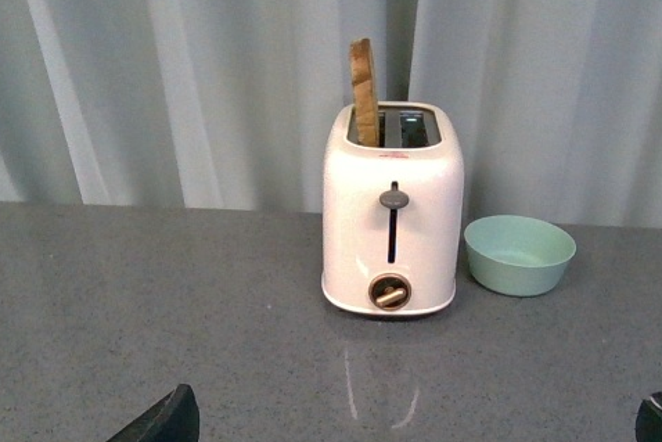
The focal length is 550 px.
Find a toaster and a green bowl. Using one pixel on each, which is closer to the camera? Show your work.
Toaster: at (394, 194), depth: about 44.8 cm
Green bowl: at (517, 266), depth: about 55.9 cm
Comparison: 44.8 < 55.9
Closer to the camera: toaster
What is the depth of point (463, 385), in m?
0.471
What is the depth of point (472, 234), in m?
0.649
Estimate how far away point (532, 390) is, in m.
0.467
